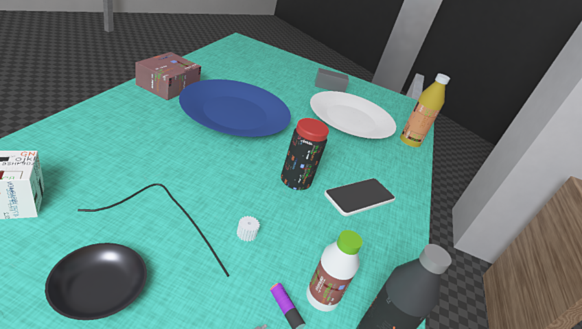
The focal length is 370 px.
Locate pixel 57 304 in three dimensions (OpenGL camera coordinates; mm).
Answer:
(-264, -159, -418)

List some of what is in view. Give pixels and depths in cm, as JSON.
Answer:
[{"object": "plate", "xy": [353, 114], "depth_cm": 102.4}, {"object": "phone", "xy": [359, 197], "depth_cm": 72.6}, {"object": "bottle", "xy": [335, 271], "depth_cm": 46.5}]

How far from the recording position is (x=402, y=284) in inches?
16.13

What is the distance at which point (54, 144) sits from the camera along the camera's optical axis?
64.7 cm

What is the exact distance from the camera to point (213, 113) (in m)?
0.85

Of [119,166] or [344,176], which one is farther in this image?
[344,176]

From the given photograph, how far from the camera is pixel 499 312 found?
164.9 cm

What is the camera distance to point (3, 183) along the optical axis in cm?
47.2

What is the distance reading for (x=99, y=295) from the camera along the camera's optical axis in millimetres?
450

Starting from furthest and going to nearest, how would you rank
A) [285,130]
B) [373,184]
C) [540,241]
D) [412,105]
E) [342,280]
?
[540,241], [412,105], [285,130], [373,184], [342,280]

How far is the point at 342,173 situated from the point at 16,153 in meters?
0.56

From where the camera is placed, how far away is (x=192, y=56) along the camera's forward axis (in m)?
1.08

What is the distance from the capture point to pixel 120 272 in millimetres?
481

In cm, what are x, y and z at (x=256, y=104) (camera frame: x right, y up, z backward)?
(-8.8, 15.2, -93.5)

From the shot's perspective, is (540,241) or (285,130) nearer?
(285,130)

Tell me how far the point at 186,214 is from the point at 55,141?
0.28 metres

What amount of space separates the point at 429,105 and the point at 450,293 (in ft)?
4.12

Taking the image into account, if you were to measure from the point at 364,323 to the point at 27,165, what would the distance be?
49.4 cm
